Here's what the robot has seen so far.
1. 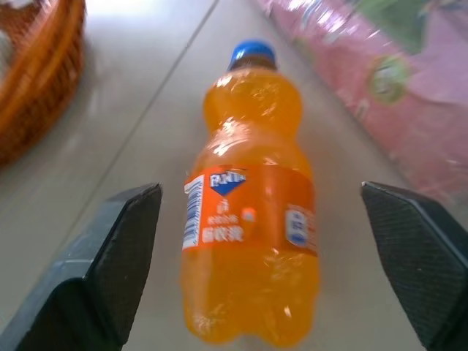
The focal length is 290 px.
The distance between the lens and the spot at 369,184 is 9.9 cm.
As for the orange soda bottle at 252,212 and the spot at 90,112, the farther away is the spot at 90,112.
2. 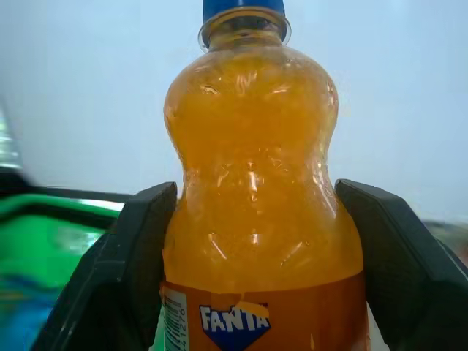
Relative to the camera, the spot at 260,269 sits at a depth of 6.9 cm.
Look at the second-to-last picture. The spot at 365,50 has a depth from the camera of 13.9 cm.
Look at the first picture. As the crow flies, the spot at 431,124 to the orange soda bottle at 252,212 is 8.8 cm.
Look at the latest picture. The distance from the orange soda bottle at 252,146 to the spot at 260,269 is 3.5 cm.
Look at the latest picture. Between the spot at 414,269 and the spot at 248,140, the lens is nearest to the spot at 414,269.
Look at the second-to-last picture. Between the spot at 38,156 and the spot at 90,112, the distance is 5.3 cm.
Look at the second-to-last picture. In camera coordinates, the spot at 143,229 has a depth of 8.7 cm.
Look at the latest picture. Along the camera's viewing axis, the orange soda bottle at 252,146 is 8.5 cm out.
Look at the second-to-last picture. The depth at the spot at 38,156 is 22.8 cm.
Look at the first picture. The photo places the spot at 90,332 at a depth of 6.1 cm.
